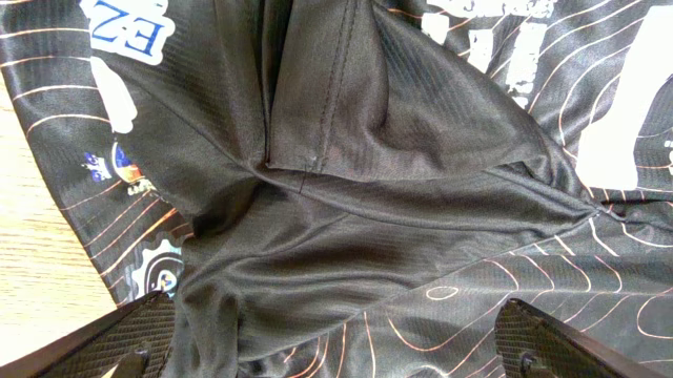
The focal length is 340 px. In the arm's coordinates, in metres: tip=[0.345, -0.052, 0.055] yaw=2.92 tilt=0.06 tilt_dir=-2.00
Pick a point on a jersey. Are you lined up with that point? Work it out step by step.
Jersey: at (347, 210)
Going straight down, the gripper lands at: (334, 213)
Offset right in the picture ≈ 0.006 m
Offset up in the picture ≈ 0.002 m
Picture right, in the arm's axes = (cos(yaw), sin(yaw)) = (cos(2.92), sin(2.92)) = (-0.976, 0.220)
Picture up, in the arm's axes = (-sin(yaw), cos(yaw)) = (-0.220, -0.976)
Move = offset right × picture right + offset up × picture up = 0.006 × (-0.976, 0.220) + 0.002 × (-0.220, -0.976) = (-0.006, -0.001) m
Target = tip + move = (0.345, -0.052) + (-0.006, -0.001) = (0.339, -0.053) m
Length of the move = √((-0.006)² + (-0.001)²) = 0.006 m
Lined up (within 0.02 m)? 0.006 < 0.02, so yes
